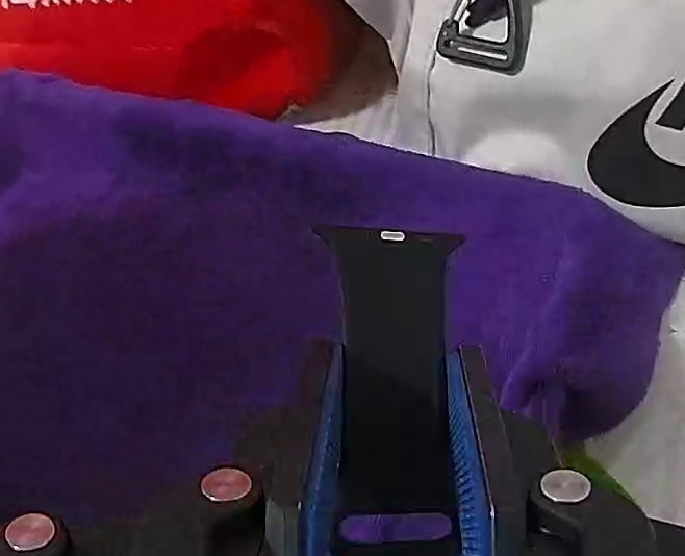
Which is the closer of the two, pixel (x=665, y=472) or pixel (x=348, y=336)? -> pixel (x=348, y=336)
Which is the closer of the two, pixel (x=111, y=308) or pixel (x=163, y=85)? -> pixel (x=111, y=308)
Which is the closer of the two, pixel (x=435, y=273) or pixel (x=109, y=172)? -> pixel (x=435, y=273)
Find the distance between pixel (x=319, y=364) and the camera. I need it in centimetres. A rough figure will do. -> around 11 centimeters
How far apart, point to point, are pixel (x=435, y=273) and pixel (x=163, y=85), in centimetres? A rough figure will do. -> around 22 centimeters
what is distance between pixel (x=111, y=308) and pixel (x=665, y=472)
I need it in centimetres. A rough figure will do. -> around 22 centimeters
